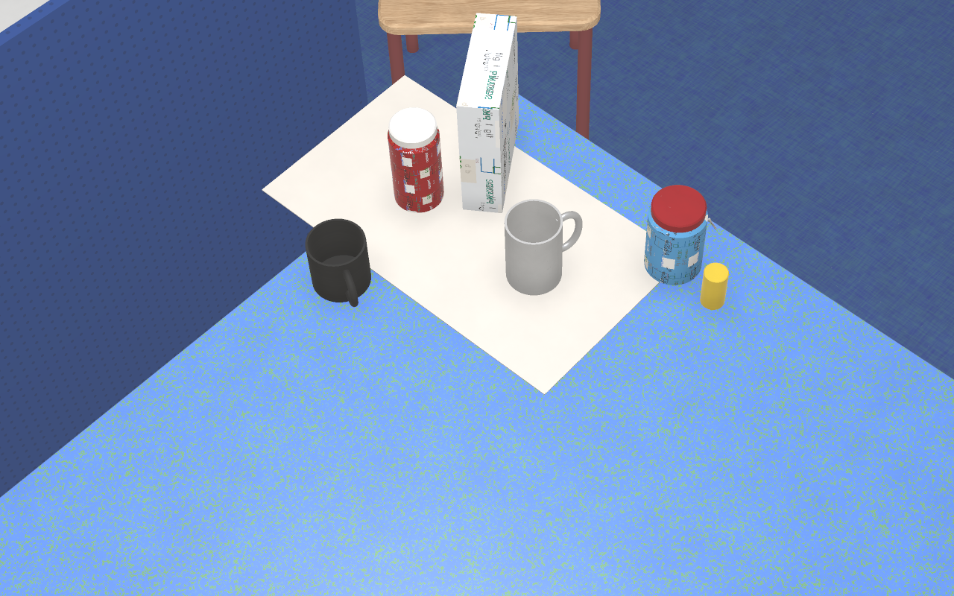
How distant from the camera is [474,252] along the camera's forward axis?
219.4 centimetres

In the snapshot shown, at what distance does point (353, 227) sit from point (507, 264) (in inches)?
8.31

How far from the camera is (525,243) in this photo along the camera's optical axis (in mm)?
2061

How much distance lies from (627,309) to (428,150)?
34.0cm

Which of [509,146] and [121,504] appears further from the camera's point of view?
[509,146]

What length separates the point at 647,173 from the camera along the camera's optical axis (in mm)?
3495

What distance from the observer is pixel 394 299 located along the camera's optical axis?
215.3 centimetres

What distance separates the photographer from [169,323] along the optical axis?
268.3 cm

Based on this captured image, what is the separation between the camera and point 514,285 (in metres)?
2.148

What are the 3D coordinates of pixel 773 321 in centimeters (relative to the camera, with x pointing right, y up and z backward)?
(39.1, -3.1, -211.2)

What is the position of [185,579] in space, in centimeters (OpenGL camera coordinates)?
(-34.9, -33.8, -191.7)

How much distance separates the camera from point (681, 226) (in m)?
2.048

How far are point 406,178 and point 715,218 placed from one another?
1.377 metres

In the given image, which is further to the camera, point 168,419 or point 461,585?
point 168,419

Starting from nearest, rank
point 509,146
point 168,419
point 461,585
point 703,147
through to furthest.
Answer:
point 461,585 → point 168,419 → point 509,146 → point 703,147

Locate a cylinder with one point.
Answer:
[714,286]

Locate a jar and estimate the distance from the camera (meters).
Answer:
[675, 235], 2.061 meters

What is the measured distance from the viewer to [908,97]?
3.601 meters

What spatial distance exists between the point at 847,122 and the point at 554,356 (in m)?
1.707
